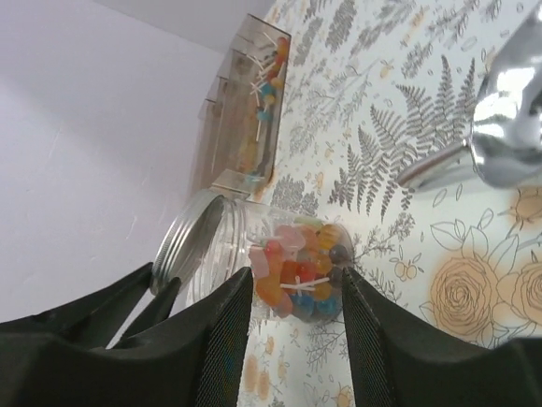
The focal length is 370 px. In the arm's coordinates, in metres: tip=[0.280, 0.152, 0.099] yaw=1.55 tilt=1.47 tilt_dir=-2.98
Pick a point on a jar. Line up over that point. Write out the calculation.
Jar: at (295, 253)
Going straight down, the gripper lands at: (452, 305)
Gap right in the picture ≈ -0.084 m
Gap up in the picture ≈ 0.052 m
Picture right, in the arm's axes = (cos(yaw), sin(yaw)) = (cos(1.55), sin(1.55)) = (0.021, 1.000)
Picture up, in the arm's axes = (-sin(yaw), cos(yaw)) = (-1.000, 0.021)
Move = gap right × picture right + gap up × picture up = -0.084 × (0.021, 1.000) + 0.052 × (-1.000, 0.021) = (-0.054, -0.083) m
Goal = tip + move = (0.280, 0.152) + (-0.054, -0.083) = (0.226, 0.069) m
Length of the move = √((-0.054)² + (-0.083)²) = 0.099 m
Lined up already (within 0.02 m)? 0.099 ≥ 0.02, so no
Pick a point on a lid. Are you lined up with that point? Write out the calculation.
Lid: at (185, 243)
Going straight down, the gripper lands at: (452, 305)
Gap right in the picture ≈ -0.092 m
Gap up in the picture ≈ 0.046 m
Picture right, in the arm's axes = (cos(yaw), sin(yaw)) = (cos(1.55), sin(1.55)) = (0.021, 1.000)
Picture up, in the arm's axes = (-sin(yaw), cos(yaw)) = (-1.000, 0.021)
Move = gap right × picture right + gap up × picture up = -0.092 × (0.021, 1.000) + 0.046 × (-1.000, 0.021) = (-0.048, -0.091) m
Goal = tip + move = (0.280, 0.152) + (-0.048, -0.091) = (0.232, 0.061) m
Length of the move = √((-0.048)² + (-0.091)²) = 0.103 m
Lined up (within 0.02 m)? 0.103 ≥ 0.02, so no
